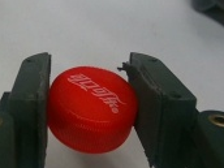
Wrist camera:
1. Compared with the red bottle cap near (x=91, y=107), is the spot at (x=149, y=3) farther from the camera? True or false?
True
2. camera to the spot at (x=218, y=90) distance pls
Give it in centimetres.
14.8cm
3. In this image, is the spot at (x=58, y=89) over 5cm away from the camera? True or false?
True
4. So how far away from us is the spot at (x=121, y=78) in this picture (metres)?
0.090m
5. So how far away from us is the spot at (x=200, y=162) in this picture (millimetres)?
74mm
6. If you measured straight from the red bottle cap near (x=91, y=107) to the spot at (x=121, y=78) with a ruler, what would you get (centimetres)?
1.5cm
